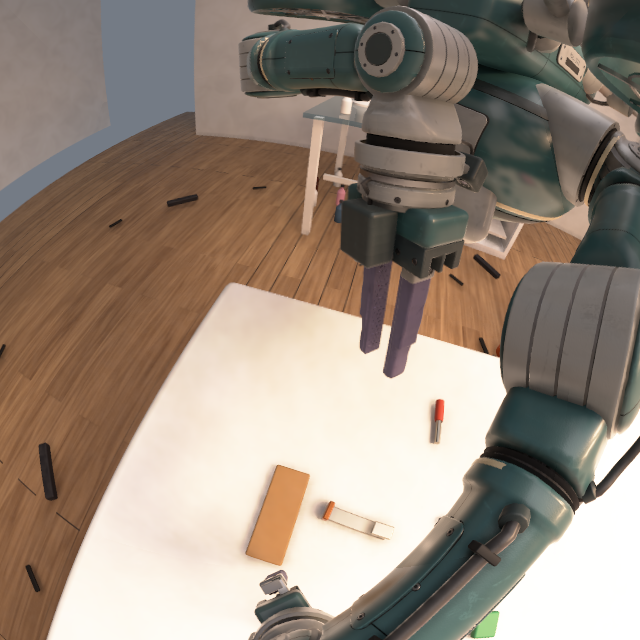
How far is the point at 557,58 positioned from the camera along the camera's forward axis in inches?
7.80

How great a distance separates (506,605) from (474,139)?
622mm

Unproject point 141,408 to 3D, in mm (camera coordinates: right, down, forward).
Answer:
(-774, 384, 1211)

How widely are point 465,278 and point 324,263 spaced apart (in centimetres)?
99.3

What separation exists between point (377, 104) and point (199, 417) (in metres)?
0.469

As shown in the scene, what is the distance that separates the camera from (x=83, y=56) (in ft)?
8.965

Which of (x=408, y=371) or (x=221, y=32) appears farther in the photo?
(x=221, y=32)

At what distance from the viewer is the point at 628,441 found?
1.586 feet

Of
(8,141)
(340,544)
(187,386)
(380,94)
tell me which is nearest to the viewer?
(380,94)

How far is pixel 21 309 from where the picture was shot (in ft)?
4.682

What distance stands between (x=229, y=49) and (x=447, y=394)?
13.114ft

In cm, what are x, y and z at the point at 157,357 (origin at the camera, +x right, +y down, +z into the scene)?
(-77.3, 17.8, 139.0)

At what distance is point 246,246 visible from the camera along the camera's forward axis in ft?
6.574

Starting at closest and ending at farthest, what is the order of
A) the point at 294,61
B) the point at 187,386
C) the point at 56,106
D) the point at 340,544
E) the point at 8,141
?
the point at 294,61 < the point at 340,544 < the point at 187,386 < the point at 8,141 < the point at 56,106

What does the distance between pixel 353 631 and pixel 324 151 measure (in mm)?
3875

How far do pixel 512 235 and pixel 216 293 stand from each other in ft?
7.254

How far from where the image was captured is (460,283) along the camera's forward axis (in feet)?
6.529

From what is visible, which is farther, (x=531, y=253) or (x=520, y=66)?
(x=531, y=253)

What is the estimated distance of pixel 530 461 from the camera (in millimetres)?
104

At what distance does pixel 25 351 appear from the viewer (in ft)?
4.123

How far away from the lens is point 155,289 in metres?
1.670

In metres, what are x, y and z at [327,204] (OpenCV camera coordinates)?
(0.061, -0.934, 2.486)
